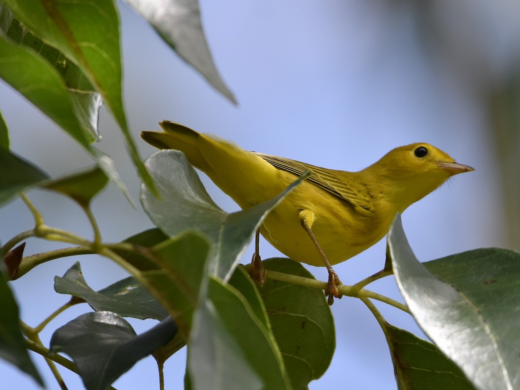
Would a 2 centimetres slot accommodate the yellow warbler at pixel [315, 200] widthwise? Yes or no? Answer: No
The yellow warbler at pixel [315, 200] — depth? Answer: 35.9 centimetres
